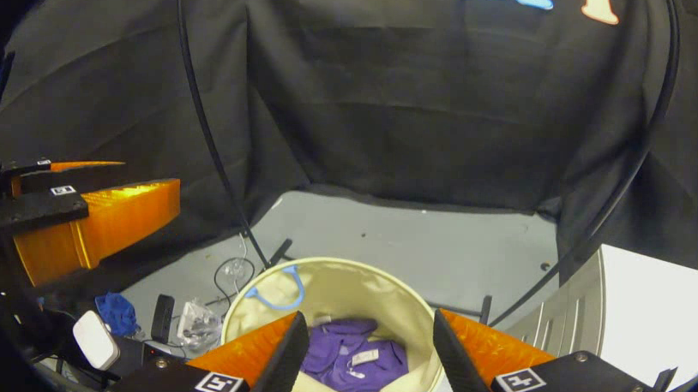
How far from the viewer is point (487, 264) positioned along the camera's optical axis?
39.43 inches

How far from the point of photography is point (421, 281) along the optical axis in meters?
0.996

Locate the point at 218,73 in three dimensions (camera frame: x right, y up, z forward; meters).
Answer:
(-0.533, 0.550, 0.903)

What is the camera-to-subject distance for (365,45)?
2.716ft

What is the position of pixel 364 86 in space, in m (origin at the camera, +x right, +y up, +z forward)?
(0.053, 0.459, 0.932)

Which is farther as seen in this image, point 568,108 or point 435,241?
point 435,241

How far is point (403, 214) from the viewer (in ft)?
4.034

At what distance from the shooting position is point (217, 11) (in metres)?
0.739

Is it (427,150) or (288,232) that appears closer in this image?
(427,150)

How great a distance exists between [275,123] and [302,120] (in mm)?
129

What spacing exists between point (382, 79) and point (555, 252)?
1141mm

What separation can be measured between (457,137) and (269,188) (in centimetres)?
96.3

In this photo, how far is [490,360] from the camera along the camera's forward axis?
0.275ft

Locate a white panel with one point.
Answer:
(659,314)

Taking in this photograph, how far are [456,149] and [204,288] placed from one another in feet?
4.068

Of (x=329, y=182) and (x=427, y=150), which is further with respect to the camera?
(x=329, y=182)

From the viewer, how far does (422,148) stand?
3.400 feet

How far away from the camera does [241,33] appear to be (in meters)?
0.893
